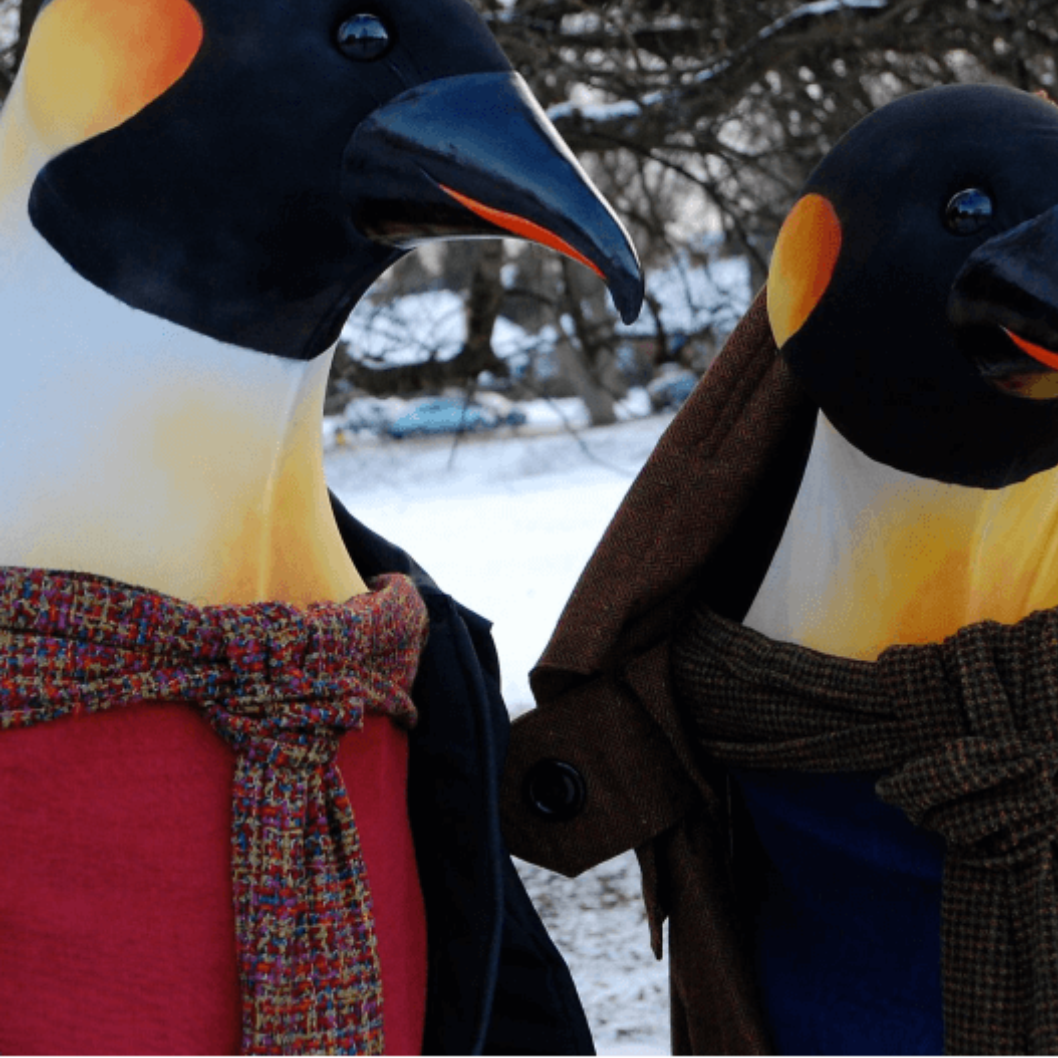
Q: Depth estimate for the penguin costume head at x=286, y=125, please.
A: 168.0 cm, roughly.
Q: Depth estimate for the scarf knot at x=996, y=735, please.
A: 186.8 cm, roughly.
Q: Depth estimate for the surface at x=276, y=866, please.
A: 168.1 cm, roughly.
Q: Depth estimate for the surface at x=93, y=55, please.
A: 168.3 cm, roughly.
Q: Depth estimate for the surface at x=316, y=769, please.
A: 172.5 cm, roughly.
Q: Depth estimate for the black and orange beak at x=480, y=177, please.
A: 168.0 cm, roughly.
